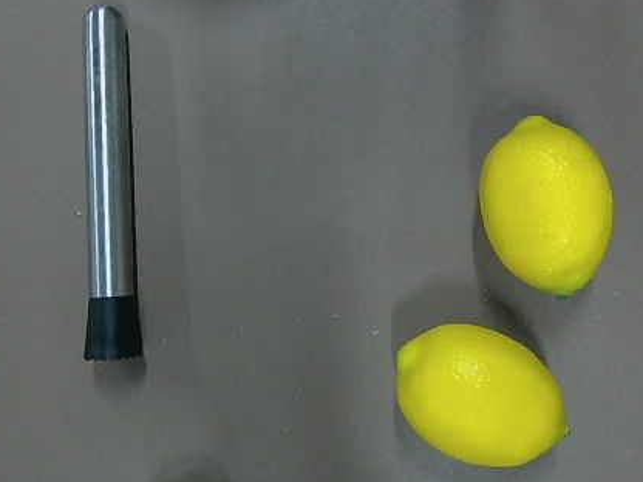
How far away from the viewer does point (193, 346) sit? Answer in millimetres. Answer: About 417 millimetres.
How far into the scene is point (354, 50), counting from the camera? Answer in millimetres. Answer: I'd say 418 millimetres.
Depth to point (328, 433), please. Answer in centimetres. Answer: Its depth is about 40.9 centimetres.
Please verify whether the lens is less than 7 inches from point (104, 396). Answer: no
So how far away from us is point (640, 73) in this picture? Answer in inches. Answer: The depth is 15.9 inches.
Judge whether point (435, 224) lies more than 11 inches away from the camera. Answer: yes
